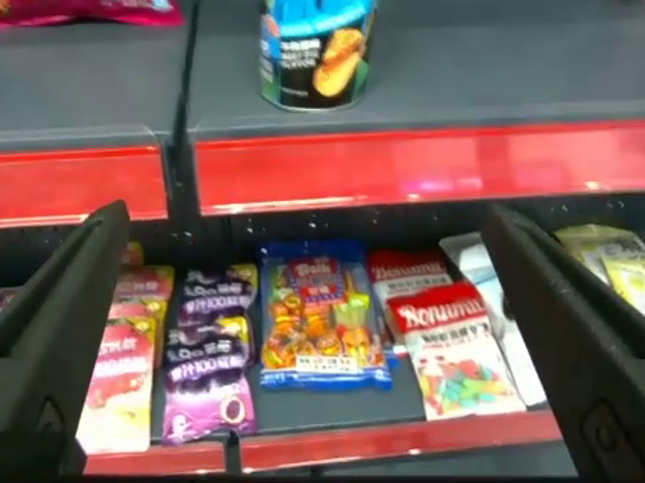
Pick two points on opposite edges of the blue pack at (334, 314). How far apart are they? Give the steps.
Real span ≈ 15.0 cm
Edge pixels: (264, 316), (375, 314)
Span in pixels = sqrt((375 - 264)^2 + (316 - 314)^2) = 111 px
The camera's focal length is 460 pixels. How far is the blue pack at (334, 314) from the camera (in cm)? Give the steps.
Distance from the camera = focal length * real span / span in pixels = 460 * 15.0 / 111 = 62.2 cm
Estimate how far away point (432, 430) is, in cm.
55.6
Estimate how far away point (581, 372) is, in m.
0.09
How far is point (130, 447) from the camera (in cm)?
52.6
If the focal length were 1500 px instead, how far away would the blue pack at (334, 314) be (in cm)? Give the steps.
Distance from the camera = focal length * real span / span in pixels = 1500 * 15.0 / 111 = 202.7 cm
